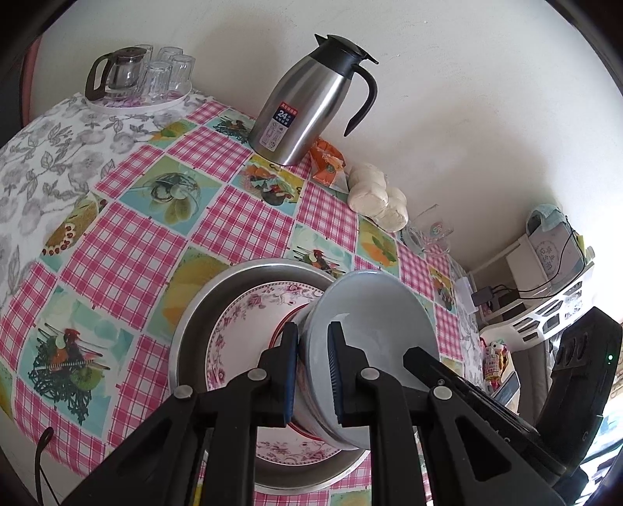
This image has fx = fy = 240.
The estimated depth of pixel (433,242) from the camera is 53 centimeters.
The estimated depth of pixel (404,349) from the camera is 17 centimeters.
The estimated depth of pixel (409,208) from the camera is 66 centimeters.
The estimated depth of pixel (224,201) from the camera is 32 centimeters.
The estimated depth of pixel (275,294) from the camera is 24 centimeters.
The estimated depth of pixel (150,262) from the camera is 22 centimeters.
